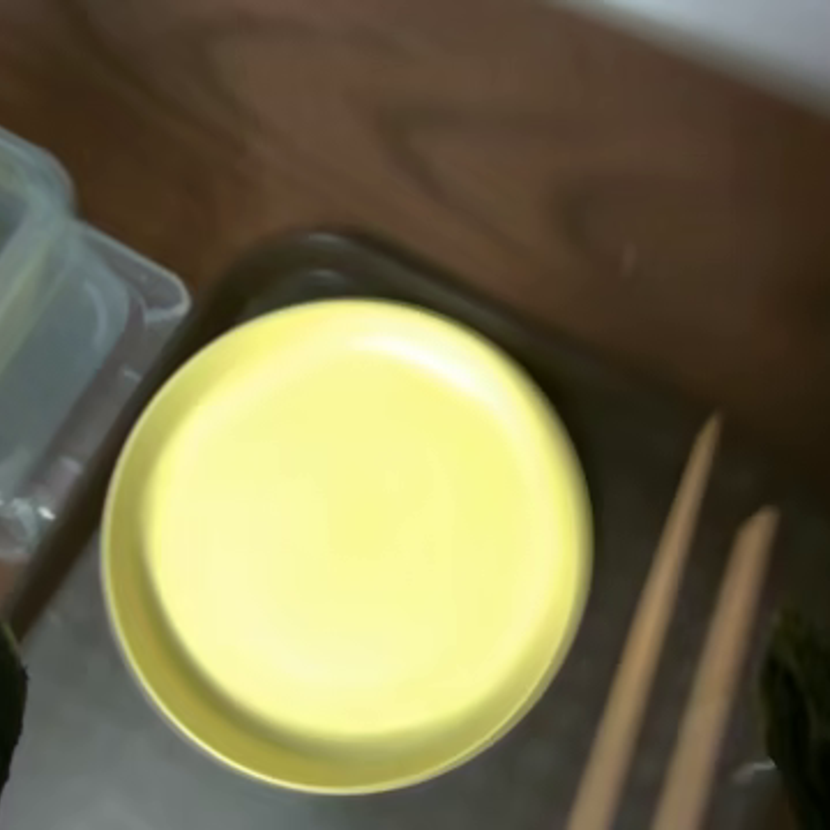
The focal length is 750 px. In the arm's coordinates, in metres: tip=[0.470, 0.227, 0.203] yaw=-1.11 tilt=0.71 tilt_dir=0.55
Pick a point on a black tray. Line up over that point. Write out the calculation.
Black tray: pixel (630, 425)
Where the gripper would land: (419, 645)
Gap right in the image ≈ 0.088 m
Gap up in the image ≈ 0.087 m
Image right, in the arm's axes = (cos(yaw), sin(yaw)) = (cos(-1.11), sin(-1.11)) = (0.445, -0.896)
Image up, in the arm's axes = (-sin(yaw), cos(yaw)) = (0.896, 0.445)
Move = gap right × image right + gap up × image up = 0.088 × (0.445, -0.896) + 0.087 × (0.896, 0.445) = (0.117, -0.040) m
Goal = tip + move = (0.470, 0.227) + (0.117, -0.040) = (0.587, 0.187) m
Length of the move = √(0.117² + (-0.040)²) = 0.124 m
Lined up to begin with (within 0.02 m)? 0.124 ≥ 0.02, so no
